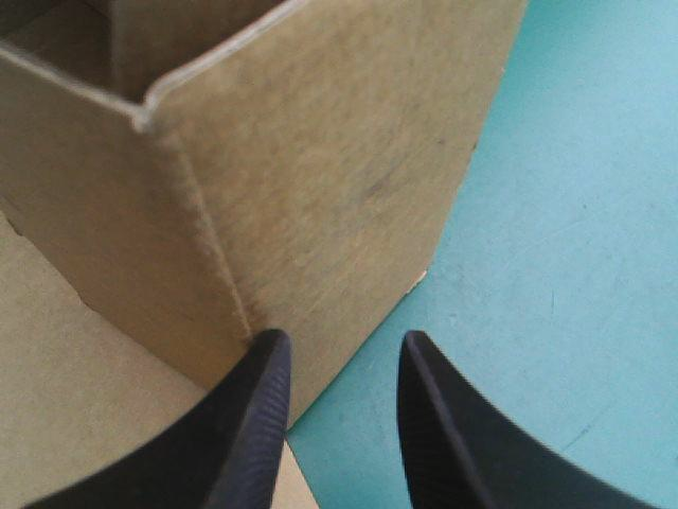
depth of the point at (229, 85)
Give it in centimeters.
Somewhere near 6.9 cm.

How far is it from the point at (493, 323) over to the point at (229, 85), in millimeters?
Straight line: 198 mm.

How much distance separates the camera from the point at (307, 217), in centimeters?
It's about 10.7 cm away.

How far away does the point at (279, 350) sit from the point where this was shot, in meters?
It's about 0.106 m away.

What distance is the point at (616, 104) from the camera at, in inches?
The depth is 11.4 in.

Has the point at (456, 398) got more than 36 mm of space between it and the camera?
Yes.

